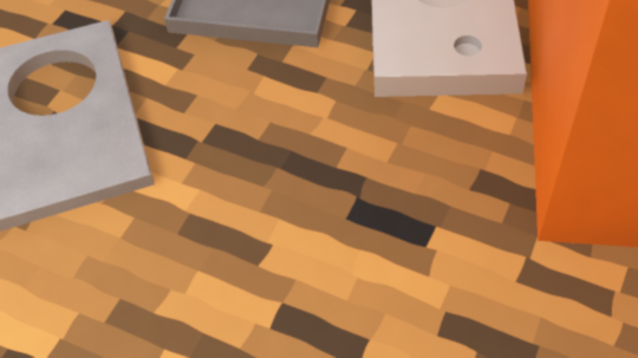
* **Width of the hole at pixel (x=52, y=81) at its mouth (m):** 0.042
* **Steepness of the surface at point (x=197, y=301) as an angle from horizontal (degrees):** 0
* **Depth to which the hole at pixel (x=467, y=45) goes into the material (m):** 0.006
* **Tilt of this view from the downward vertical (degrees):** 34
